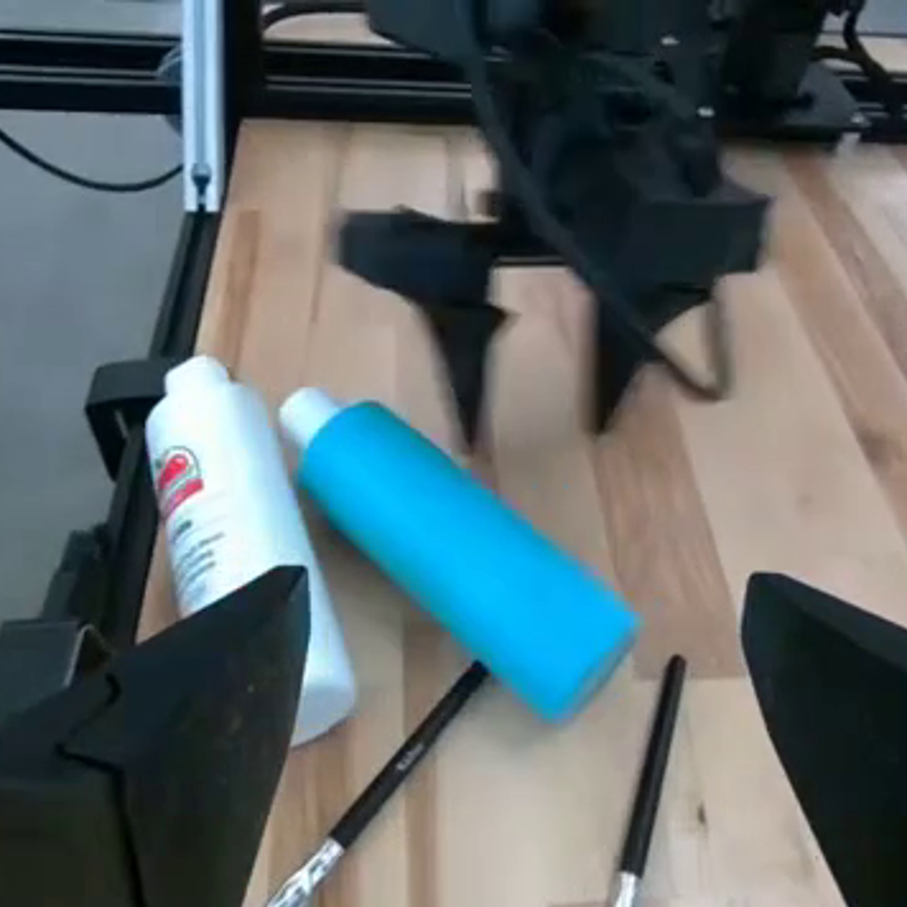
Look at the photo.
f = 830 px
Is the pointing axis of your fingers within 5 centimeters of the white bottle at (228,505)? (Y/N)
N
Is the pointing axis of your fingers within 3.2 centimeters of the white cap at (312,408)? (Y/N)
N
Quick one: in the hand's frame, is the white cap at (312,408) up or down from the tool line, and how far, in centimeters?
Move 3.9 centimeters down.
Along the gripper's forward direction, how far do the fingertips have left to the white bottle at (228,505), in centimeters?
Estimated 17.6 centimeters.
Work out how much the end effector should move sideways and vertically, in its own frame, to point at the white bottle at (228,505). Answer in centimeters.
It's 9.1 centimeters left and 6.2 centimeters down.
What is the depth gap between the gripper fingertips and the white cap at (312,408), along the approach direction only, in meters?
0.219 meters forward.
